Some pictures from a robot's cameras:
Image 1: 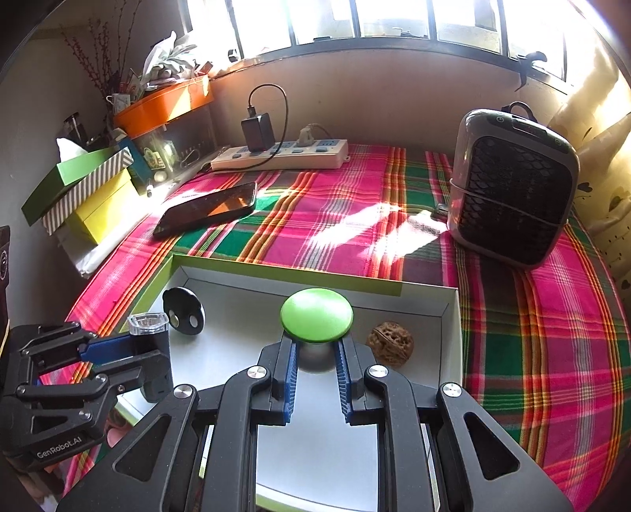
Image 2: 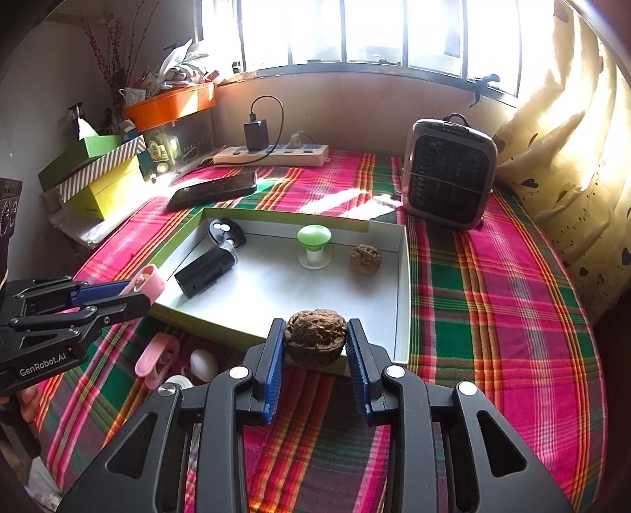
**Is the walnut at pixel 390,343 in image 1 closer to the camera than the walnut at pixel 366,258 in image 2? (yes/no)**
Yes.

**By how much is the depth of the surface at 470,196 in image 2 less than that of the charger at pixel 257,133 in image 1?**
13.0 centimetres.

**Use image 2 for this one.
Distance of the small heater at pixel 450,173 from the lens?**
24.1 centimetres.

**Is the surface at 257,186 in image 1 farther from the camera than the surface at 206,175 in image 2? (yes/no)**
No.

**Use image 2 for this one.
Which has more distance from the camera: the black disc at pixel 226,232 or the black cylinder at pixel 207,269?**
The black disc.

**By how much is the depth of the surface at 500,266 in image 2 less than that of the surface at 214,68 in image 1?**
17.5 centimetres.

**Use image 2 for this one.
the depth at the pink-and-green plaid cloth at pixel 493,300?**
19.9 centimetres.

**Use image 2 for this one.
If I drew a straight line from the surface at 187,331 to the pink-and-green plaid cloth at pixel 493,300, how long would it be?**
29.7 centimetres.

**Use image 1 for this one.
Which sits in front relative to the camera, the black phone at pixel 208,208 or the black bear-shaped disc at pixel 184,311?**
The black bear-shaped disc.

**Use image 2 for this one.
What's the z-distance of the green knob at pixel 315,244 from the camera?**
22.1 centimetres.

